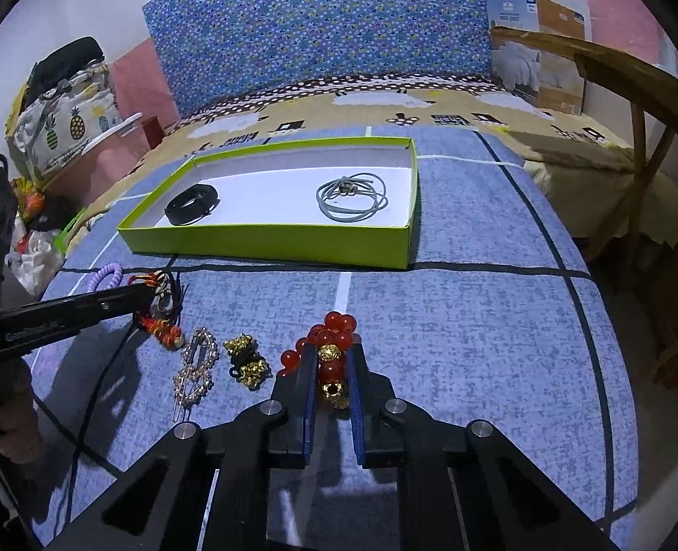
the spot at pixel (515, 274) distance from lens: 15.7 centimeters
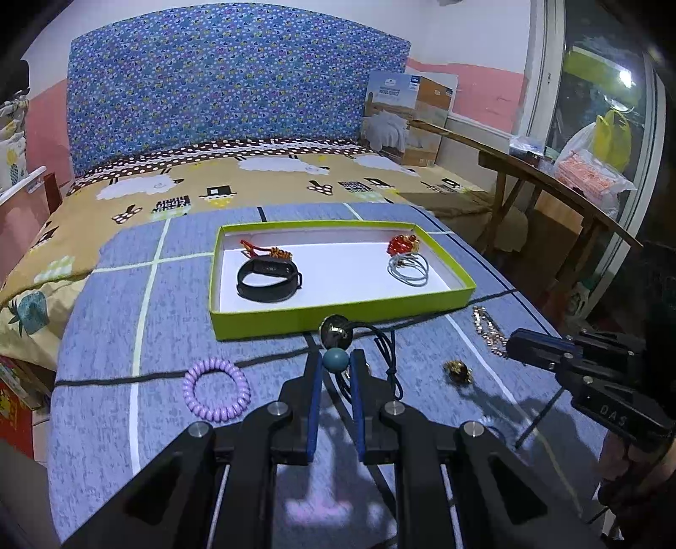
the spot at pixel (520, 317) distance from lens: 29.0 centimeters
